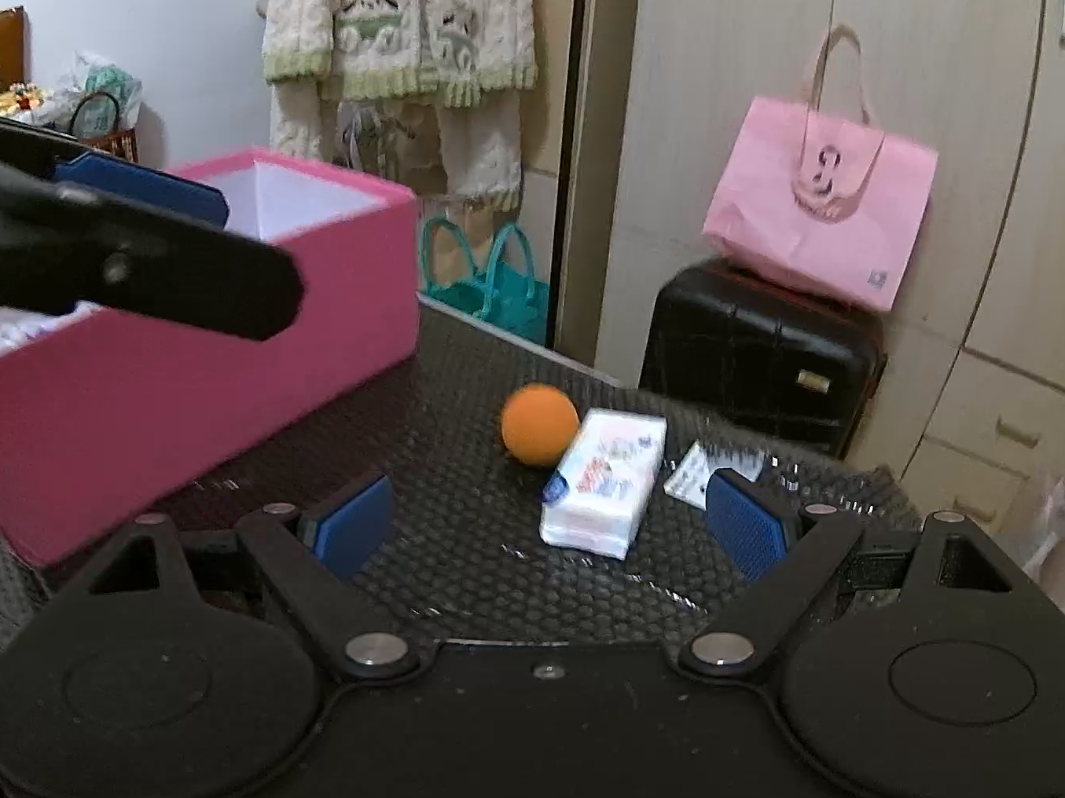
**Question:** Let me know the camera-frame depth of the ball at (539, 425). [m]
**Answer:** 0.29 meters

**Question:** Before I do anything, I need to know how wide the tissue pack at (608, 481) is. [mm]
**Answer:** 46 millimeters

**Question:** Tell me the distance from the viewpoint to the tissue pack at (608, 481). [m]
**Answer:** 0.26 meters

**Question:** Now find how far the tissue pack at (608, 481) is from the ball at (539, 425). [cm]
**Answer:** 5 centimeters

